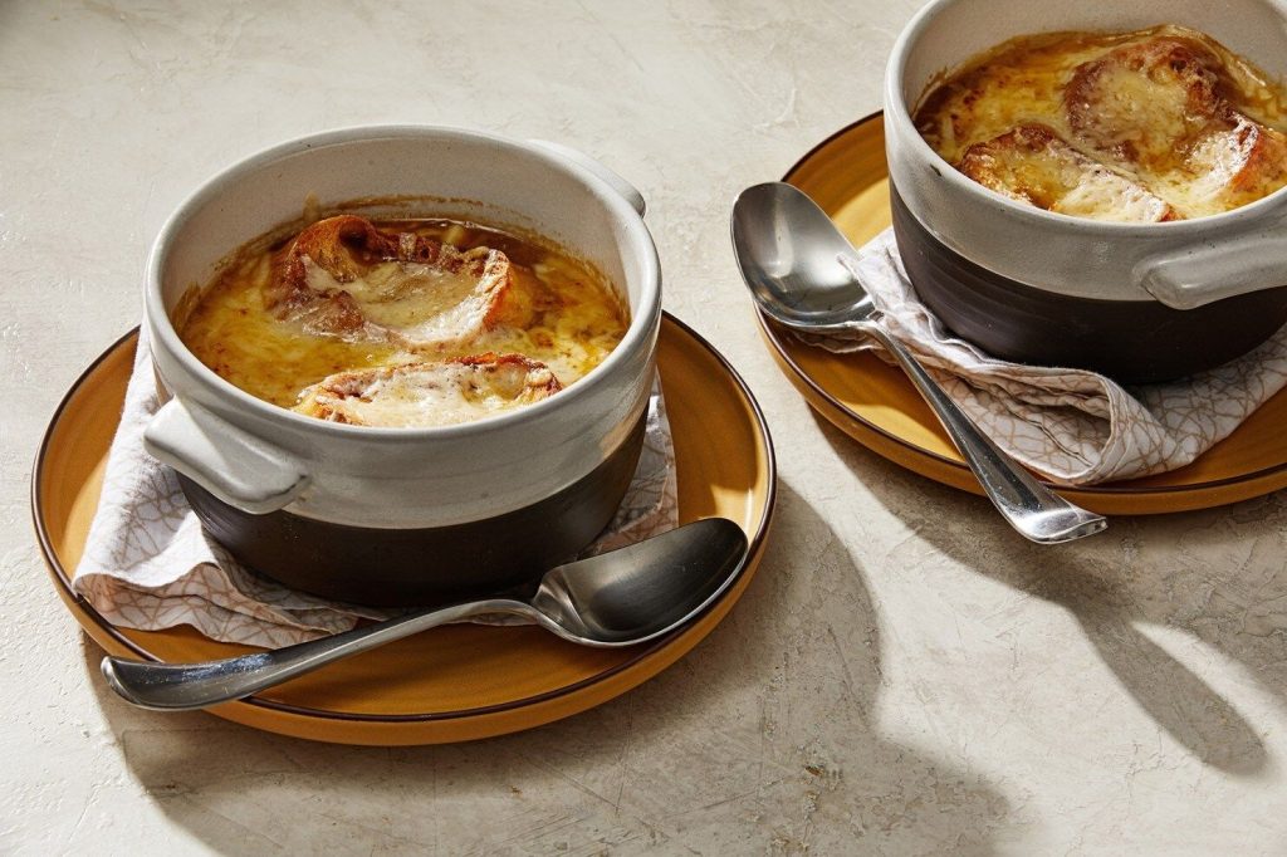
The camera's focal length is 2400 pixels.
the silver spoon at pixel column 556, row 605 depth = 0.657 meters
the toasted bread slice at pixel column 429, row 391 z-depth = 0.659 meters
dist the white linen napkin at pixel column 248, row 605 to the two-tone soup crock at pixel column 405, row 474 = 0.069 meters
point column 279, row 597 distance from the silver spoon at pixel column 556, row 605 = 0.077 meters
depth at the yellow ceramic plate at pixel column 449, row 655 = 0.655 meters
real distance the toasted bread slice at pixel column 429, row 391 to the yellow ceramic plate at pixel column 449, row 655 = 0.072 meters
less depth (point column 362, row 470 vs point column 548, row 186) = point column 362, row 470
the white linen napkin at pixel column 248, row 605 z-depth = 0.656 meters
